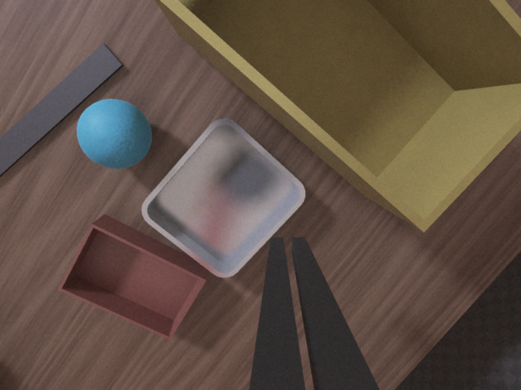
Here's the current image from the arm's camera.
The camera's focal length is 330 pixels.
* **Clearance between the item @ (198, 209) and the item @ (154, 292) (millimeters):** 6
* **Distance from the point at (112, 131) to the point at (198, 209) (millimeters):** 75
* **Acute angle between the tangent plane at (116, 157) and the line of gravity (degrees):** 50
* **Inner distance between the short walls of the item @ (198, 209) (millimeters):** 76
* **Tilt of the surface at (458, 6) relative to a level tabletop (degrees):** 90
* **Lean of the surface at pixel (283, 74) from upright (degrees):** 90
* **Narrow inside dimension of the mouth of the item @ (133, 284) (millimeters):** 47
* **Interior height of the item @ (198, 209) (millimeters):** 16
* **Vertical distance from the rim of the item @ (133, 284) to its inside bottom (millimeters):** 19
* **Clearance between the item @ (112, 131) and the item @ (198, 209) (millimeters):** 17
